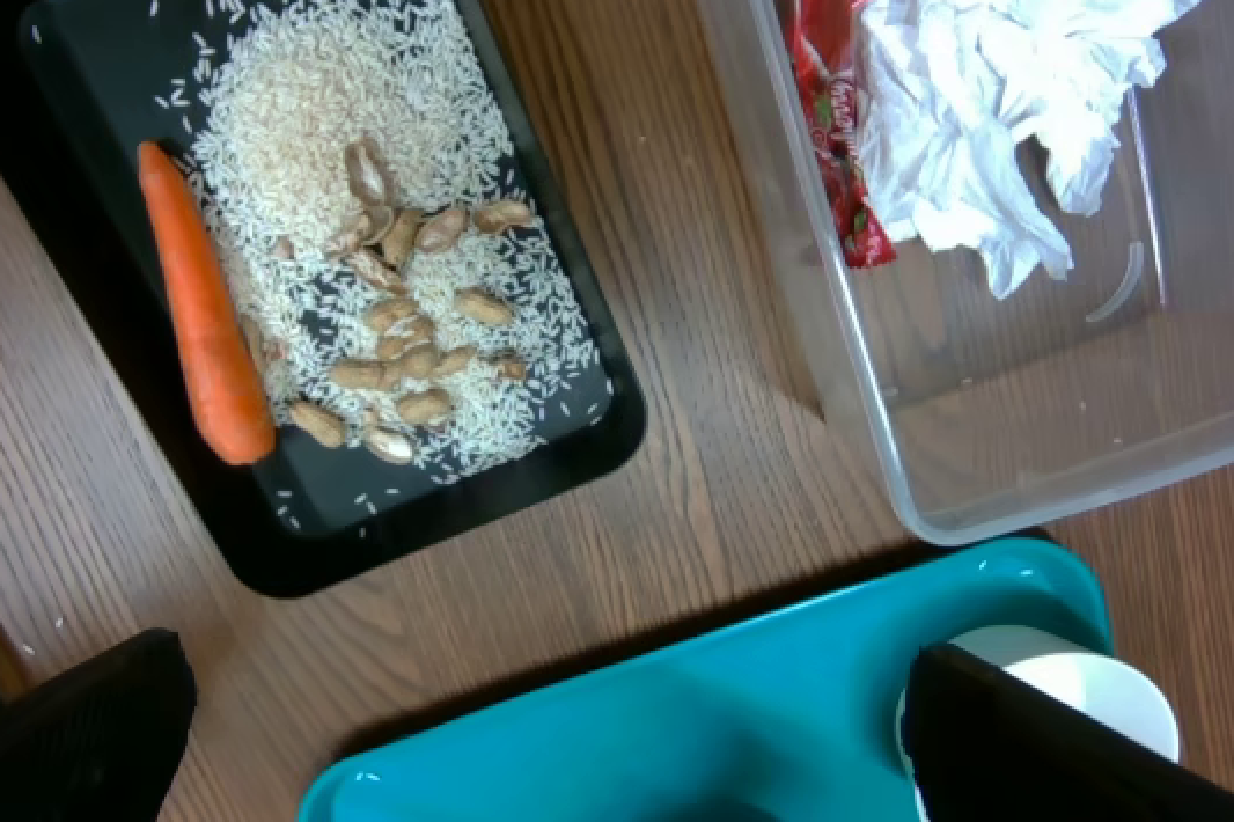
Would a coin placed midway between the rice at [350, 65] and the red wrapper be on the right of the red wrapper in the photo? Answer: no
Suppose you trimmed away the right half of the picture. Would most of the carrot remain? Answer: yes
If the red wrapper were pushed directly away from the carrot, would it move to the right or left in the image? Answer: right
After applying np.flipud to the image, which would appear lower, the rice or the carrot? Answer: the rice
